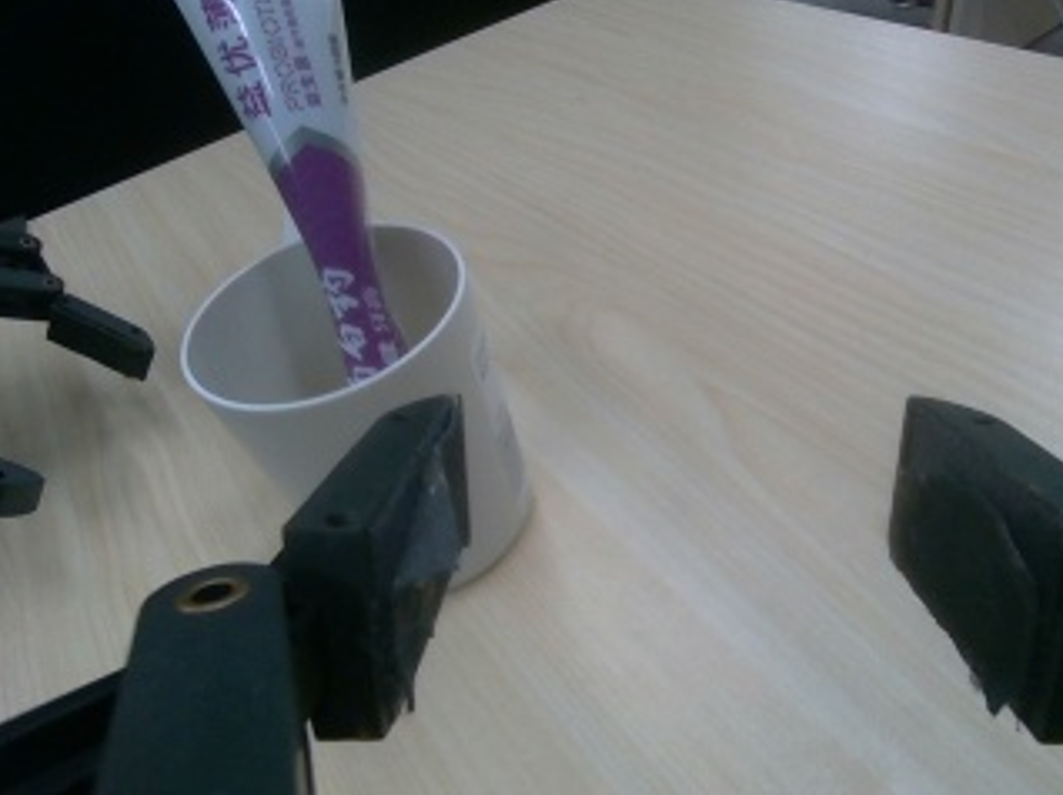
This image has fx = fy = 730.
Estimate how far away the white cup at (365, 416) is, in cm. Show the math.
Physical size ≈ 7.0 cm
Edges: (281, 489), (476, 322)
Size in the image = √((476 − 281)² + (489 − 322)²) = 257 px
Distance from the camera = focal length × physical size / size in the image = 730 × 7.0 / 257 = 19.9 cm
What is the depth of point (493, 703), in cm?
21.1
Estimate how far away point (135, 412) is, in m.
0.325
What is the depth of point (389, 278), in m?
0.225
